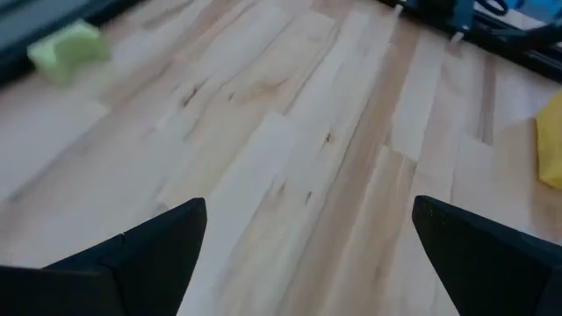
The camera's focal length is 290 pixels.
For the TCP to aim directly at the light green block, the required in-plane correction is 22.6 centimeters to the left and 6.7 centimeters up.
Looking through the camera, the light green block is about 28.9 centimeters away.
